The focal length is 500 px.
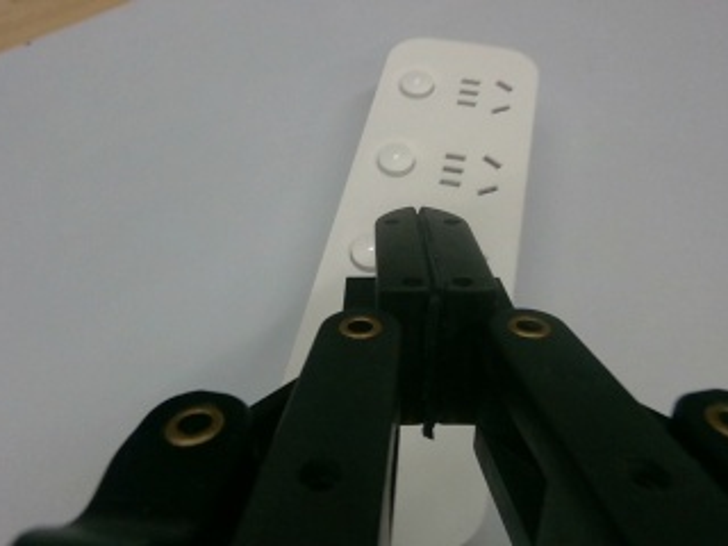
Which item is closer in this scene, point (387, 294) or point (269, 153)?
point (387, 294)

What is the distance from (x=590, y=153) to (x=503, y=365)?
0.635 feet

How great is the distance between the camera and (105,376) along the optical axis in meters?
0.20

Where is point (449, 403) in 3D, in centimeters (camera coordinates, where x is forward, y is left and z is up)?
(9.0, -1.6, -2.4)

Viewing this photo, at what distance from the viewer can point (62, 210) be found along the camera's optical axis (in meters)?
0.24

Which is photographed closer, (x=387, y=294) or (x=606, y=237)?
(x=387, y=294)

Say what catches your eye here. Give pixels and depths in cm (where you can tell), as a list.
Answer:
- round button [365,253]
- power strip [458,149]: 19.5 cm

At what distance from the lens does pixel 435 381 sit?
8.9 cm

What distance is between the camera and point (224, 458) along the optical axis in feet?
0.18

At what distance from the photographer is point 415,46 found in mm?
224

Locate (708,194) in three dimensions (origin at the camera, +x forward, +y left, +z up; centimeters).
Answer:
(21.5, -15.5, 3.5)

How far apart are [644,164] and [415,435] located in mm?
172

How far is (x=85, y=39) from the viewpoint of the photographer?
0.30 m

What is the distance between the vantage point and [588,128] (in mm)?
238

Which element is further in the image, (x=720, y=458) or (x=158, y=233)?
(x=158, y=233)

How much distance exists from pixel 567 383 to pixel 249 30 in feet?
0.96

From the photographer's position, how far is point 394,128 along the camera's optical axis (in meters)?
0.20

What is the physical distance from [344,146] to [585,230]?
0.12 metres
